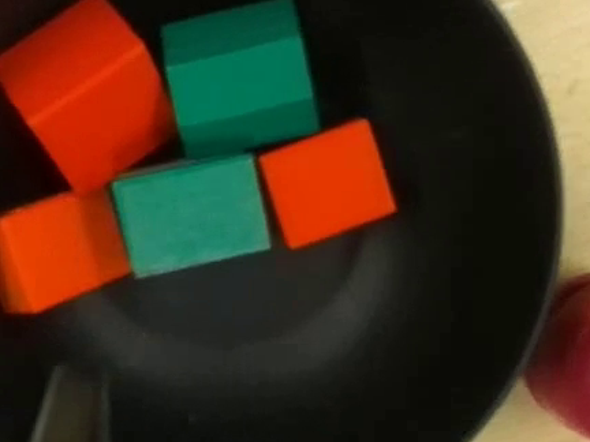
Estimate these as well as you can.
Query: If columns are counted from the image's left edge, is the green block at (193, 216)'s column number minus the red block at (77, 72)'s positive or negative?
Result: positive
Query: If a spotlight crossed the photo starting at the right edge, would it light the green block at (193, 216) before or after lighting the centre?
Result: after
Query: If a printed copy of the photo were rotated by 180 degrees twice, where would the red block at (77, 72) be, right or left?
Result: left
